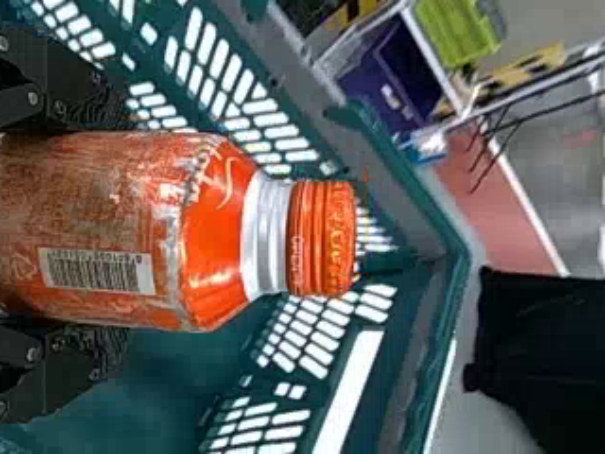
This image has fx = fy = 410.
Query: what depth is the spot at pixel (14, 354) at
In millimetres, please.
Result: 110
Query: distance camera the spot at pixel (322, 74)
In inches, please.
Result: 11.1
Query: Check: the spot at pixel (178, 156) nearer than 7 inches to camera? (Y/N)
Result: Y
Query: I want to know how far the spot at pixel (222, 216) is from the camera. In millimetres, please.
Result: 126
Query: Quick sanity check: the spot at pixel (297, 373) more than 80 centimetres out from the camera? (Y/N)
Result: N
